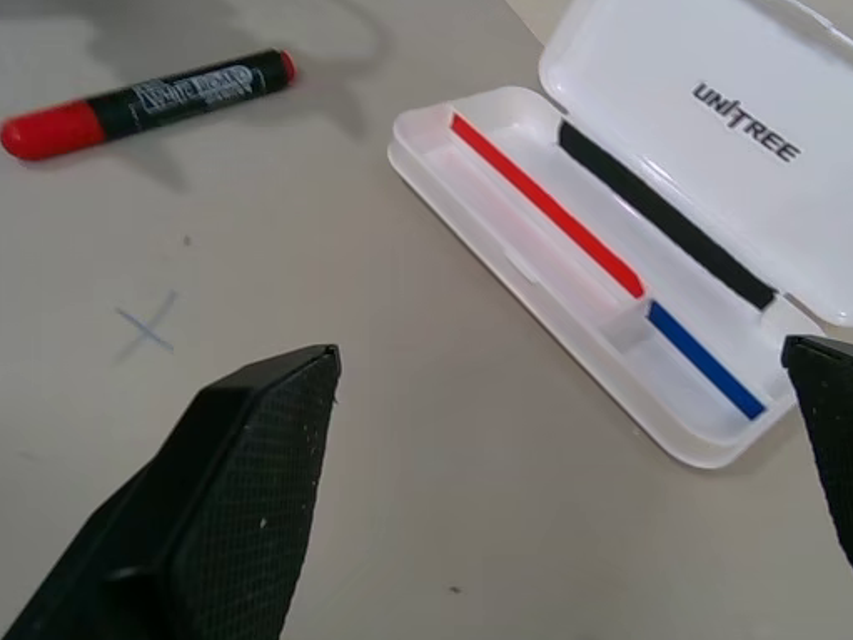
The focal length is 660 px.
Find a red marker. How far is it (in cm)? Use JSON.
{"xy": [74, 126], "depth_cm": 27.4}
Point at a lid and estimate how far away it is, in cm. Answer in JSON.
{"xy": [830, 171], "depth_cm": 27.2}
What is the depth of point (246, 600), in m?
0.07
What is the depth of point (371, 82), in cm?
35.9
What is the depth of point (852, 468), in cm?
8.3
